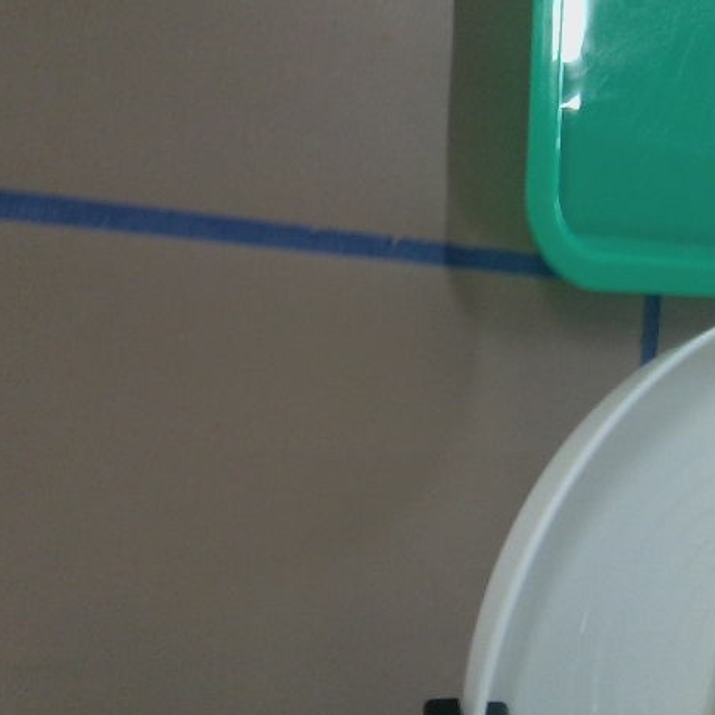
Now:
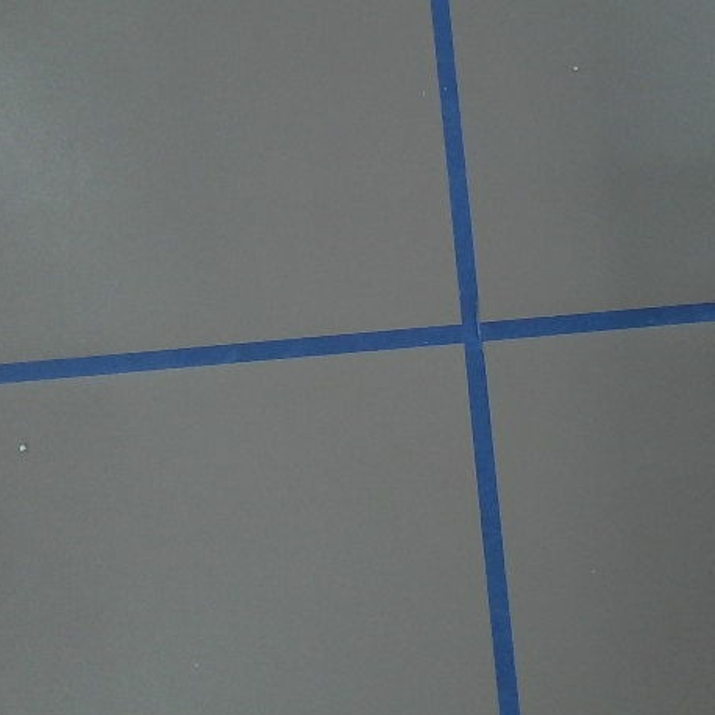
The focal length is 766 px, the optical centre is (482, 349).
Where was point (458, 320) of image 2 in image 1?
out of view
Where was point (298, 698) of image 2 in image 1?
out of view
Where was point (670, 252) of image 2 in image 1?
out of view
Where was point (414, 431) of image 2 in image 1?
out of view
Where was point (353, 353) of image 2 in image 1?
out of view
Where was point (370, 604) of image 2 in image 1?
out of view
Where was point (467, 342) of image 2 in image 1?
out of view
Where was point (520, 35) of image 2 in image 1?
out of view
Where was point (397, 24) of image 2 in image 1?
out of view
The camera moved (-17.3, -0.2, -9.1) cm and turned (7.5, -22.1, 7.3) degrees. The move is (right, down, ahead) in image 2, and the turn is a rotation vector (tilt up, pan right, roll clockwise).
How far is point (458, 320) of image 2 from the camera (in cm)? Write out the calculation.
Match in image 1: out of view, so can't triangulate
Estimated depth: about 40.8 cm
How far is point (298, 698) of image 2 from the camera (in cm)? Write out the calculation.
Match in image 1: out of view, so can't triangulate
Estimated depth: about 38.1 cm
